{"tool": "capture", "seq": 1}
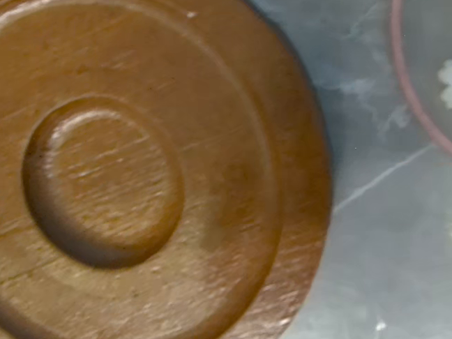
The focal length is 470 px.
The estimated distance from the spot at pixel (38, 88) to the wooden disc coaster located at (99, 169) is 2.3 cm.
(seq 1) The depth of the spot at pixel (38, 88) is 11.9 cm.
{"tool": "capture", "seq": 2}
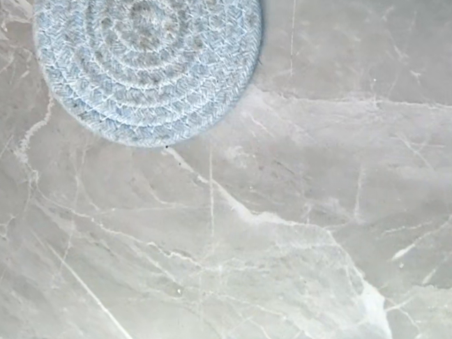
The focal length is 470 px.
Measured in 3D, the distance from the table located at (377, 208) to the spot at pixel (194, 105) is 9.5 cm.
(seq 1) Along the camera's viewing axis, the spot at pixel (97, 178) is 12.6 cm out.
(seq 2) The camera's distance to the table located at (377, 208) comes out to 21.0 cm.
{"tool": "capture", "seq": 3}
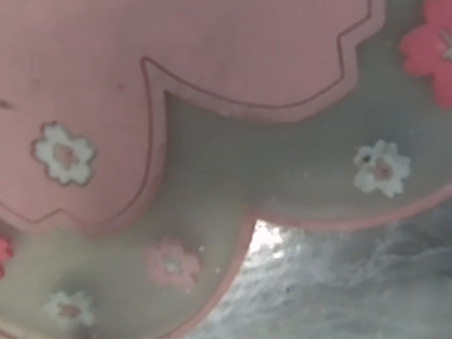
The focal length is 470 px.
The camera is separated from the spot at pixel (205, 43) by 7.5 cm.
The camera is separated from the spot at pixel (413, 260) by 8.9 cm.
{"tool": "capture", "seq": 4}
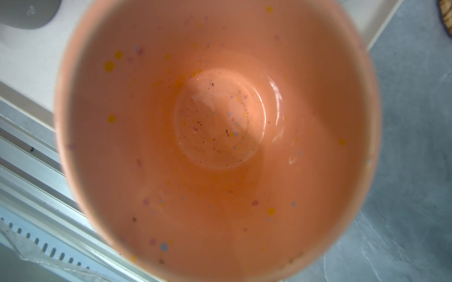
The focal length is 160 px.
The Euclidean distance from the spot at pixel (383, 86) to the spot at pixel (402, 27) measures 4.2 cm.
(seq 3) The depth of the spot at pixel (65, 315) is 10.5 cm.
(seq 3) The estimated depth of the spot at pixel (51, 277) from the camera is 10.1 cm.
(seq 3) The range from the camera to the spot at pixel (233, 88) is 7.8 cm.
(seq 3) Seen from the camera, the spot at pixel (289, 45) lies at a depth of 7.3 cm.
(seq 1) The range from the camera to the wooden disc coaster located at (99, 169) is 12.5 cm.
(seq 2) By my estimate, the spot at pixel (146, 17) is 21.9 cm from the camera.
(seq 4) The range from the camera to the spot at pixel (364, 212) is 15.2 cm.
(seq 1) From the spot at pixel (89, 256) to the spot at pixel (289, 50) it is 7.1 cm.
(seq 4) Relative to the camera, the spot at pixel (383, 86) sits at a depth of 13.2 cm.
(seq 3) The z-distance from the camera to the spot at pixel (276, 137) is 8.1 cm.
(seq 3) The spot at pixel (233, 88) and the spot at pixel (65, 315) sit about 5.8 cm from each other.
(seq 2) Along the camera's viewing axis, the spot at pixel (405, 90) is 20.3 cm out.
